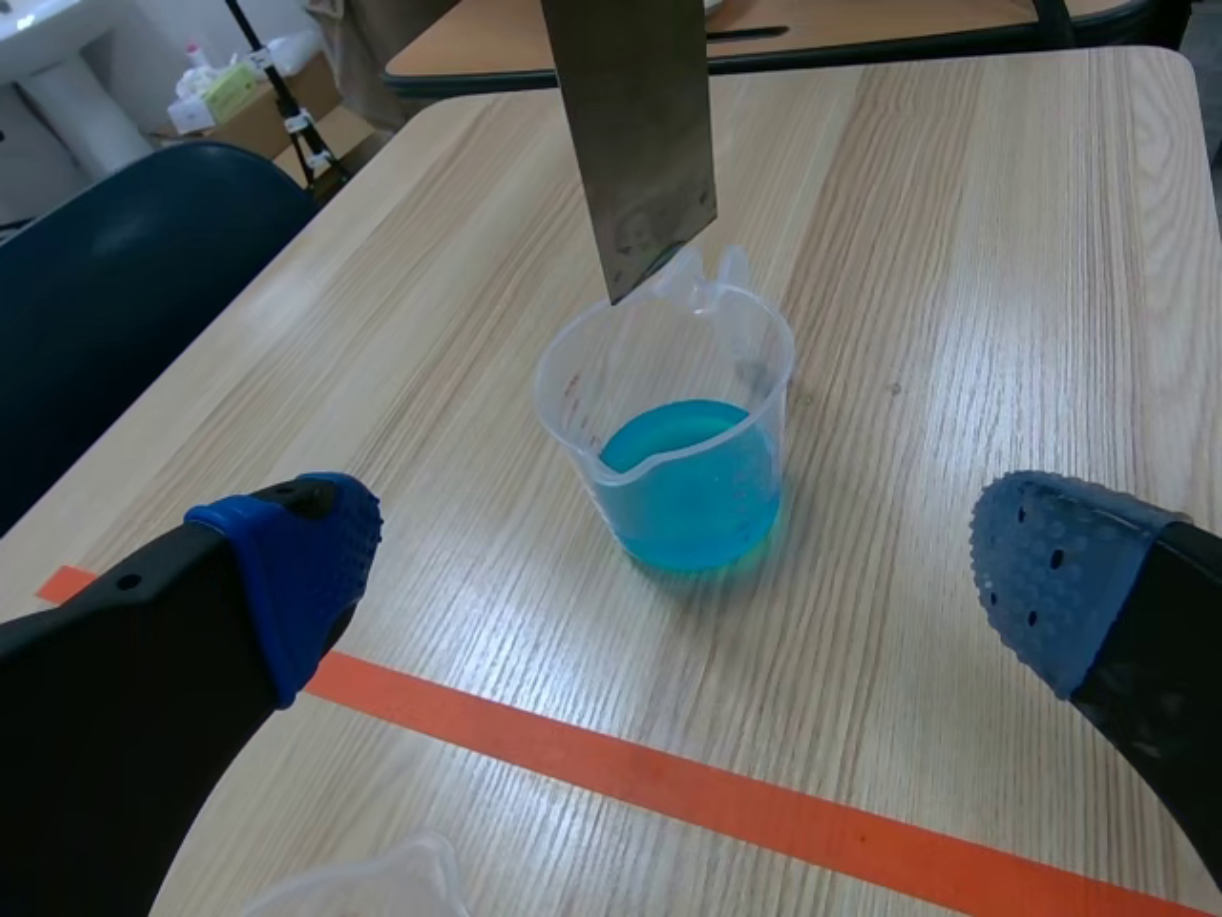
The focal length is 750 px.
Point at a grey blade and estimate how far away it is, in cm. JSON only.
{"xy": [631, 56], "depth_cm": 16.6}
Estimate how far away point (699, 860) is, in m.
0.240
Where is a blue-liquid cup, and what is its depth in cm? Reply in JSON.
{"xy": [659, 390], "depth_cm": 33.5}
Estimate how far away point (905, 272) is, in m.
0.395
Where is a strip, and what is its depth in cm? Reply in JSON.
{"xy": [913, 860], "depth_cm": 22.5}
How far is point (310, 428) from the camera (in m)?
0.433
